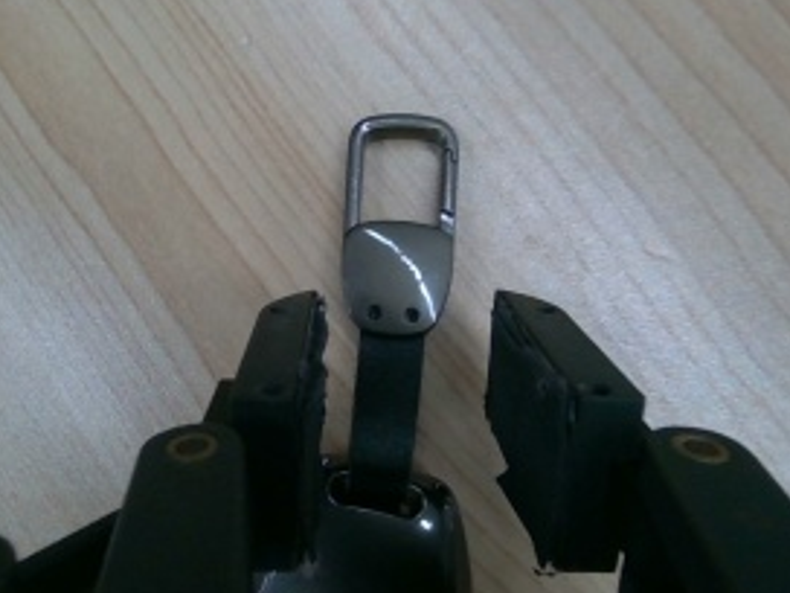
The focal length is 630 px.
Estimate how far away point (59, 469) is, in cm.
12.7
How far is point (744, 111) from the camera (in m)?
0.121
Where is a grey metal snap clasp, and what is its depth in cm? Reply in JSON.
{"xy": [393, 251], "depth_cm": 11.5}
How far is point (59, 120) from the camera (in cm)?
13.2
